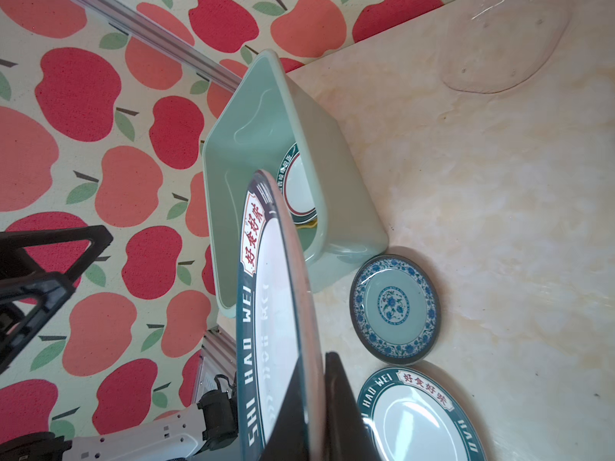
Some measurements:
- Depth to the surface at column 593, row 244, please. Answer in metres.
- 0.260 metres
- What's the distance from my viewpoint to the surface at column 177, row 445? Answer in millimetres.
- 444 millimetres
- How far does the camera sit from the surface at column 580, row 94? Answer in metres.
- 0.279 metres
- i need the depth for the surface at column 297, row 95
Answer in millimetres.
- 402 millimetres
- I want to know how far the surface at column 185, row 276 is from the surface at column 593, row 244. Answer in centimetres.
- 85.0 centimetres
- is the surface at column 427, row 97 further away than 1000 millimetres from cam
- no
